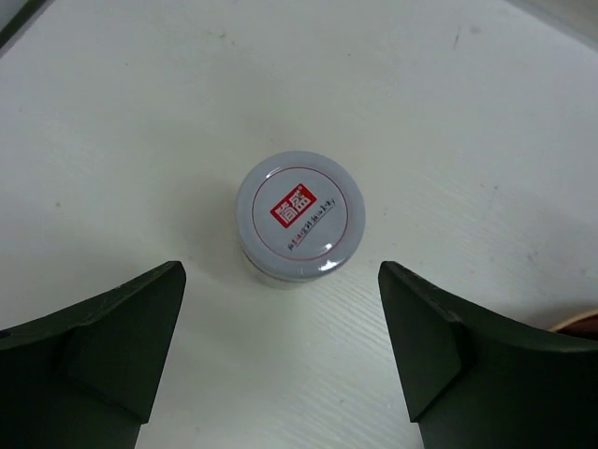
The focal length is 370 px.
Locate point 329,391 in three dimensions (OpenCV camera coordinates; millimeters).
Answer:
(21, 112, 242)

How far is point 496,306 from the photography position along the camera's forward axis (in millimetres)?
269

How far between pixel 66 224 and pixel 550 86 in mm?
403

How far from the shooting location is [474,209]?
28.4 centimetres

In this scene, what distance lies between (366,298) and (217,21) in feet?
0.816

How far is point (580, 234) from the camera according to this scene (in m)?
0.291

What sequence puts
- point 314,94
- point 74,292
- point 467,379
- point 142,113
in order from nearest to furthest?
point 467,379
point 74,292
point 142,113
point 314,94

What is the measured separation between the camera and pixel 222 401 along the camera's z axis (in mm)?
232

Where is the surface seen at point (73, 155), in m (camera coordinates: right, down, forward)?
(-0.161, -0.049, 0.256)

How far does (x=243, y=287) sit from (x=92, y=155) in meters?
0.144

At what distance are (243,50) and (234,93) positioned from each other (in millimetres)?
39

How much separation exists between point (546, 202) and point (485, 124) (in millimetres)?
79

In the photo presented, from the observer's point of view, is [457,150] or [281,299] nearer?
[281,299]

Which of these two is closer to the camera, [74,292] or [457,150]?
[74,292]

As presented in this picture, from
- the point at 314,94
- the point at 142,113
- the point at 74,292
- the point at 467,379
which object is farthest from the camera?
the point at 314,94

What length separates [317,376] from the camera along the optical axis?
24.3 centimetres

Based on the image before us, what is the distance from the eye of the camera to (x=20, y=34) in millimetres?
273

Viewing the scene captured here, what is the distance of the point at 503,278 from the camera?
27.5 centimetres

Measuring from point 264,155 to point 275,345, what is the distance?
136mm

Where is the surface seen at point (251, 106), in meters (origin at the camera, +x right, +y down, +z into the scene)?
(-0.037, -0.091, 0.281)

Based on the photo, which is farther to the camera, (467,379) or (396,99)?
(396,99)

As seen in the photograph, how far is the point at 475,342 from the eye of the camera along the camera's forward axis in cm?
7.4

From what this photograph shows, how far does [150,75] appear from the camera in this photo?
0.277 metres
